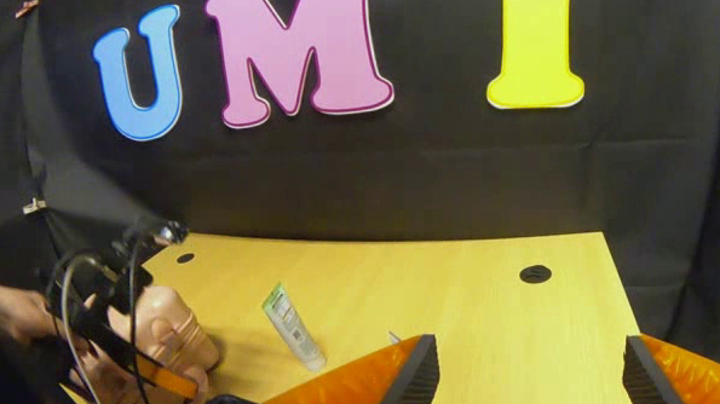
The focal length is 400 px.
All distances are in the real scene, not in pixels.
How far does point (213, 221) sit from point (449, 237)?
58.8 centimetres

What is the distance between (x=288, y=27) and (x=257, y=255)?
0.543m

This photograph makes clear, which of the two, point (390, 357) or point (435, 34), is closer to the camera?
point (390, 357)

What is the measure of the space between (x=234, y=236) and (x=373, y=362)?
92.1cm

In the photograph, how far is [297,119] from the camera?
71.6cm

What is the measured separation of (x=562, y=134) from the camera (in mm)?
598

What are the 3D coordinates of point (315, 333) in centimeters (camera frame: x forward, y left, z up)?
(59.6, 8.8, -23.3)

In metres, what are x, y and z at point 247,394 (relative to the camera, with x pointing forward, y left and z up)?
(0.485, 0.197, -0.305)

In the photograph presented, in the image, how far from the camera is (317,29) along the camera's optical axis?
0.620 meters

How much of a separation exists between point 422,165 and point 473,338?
354mm

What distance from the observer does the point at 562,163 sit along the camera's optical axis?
2.048ft

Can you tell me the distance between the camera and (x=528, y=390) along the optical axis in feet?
1.271

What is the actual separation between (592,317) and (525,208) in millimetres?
291

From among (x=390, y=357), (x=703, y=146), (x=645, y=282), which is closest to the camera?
(x=390, y=357)

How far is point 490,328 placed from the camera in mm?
513

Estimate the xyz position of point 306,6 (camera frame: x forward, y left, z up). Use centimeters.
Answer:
(60.6, 12.7, 37.2)

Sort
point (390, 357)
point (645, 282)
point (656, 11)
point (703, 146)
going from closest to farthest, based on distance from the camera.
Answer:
point (390, 357) < point (656, 11) < point (703, 146) < point (645, 282)

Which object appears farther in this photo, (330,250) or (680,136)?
(330,250)

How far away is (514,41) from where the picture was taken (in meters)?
0.546

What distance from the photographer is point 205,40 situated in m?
0.693

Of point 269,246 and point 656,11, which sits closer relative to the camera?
point 656,11

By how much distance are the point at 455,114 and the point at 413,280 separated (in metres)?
0.338

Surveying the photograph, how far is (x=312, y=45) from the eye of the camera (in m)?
0.635
